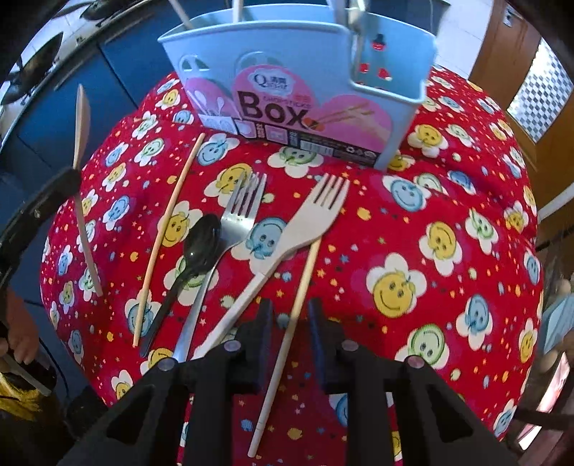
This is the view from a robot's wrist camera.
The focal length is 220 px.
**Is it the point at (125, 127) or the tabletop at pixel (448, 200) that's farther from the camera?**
the point at (125, 127)

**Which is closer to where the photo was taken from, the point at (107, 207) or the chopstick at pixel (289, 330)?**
the chopstick at pixel (289, 330)

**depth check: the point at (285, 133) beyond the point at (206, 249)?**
yes

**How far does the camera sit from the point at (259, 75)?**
106 mm

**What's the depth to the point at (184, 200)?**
158 mm

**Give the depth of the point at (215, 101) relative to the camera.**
139 mm

